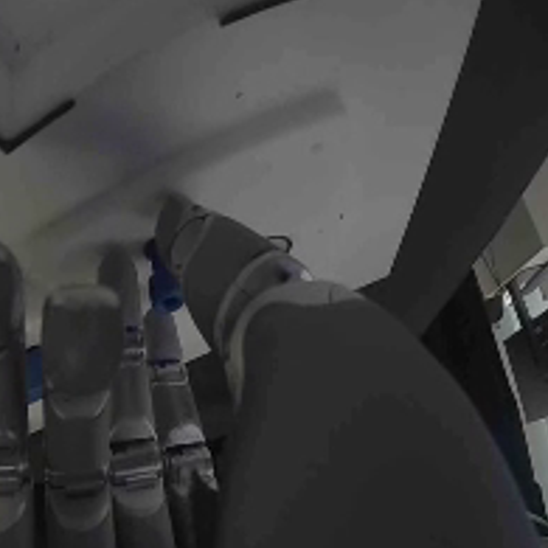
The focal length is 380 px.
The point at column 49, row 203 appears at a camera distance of 0.106 meters.
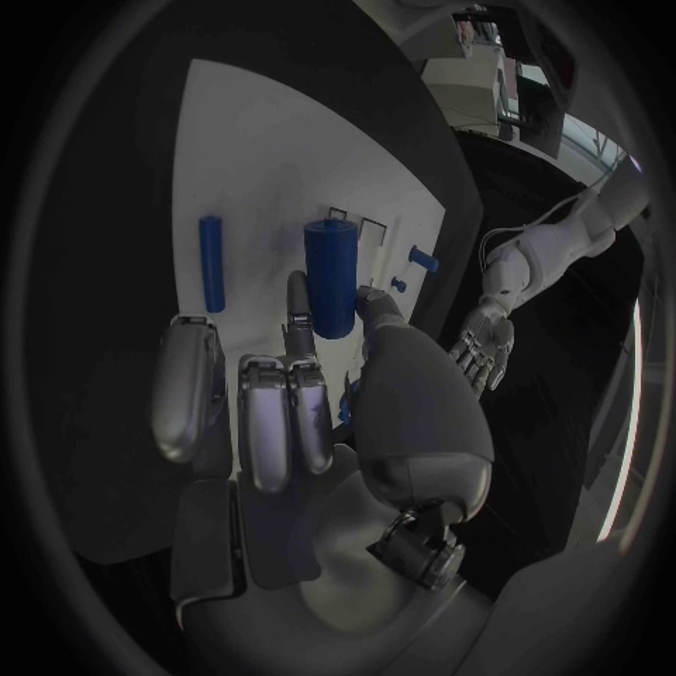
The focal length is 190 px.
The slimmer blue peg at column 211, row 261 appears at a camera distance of 0.098 meters.
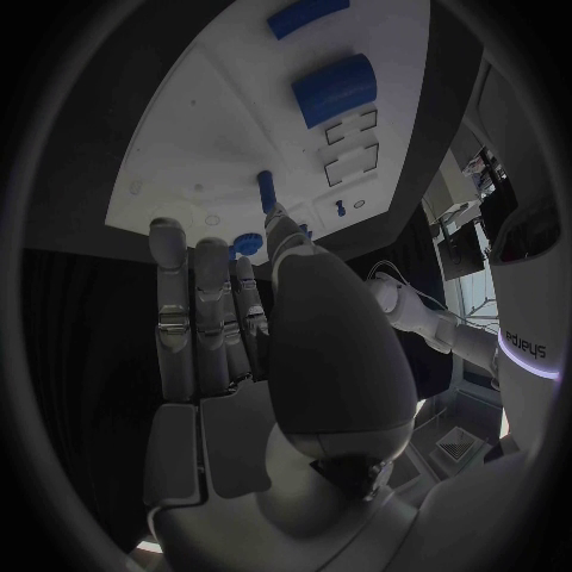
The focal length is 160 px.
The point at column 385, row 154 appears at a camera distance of 0.162 meters.
